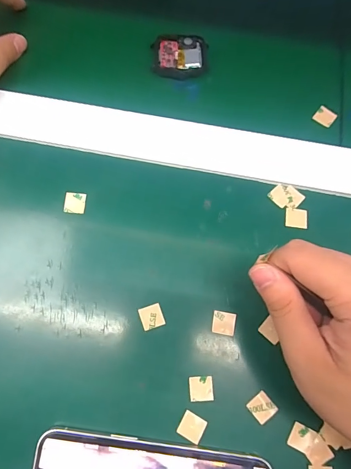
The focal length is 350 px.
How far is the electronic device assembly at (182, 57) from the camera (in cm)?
29.5
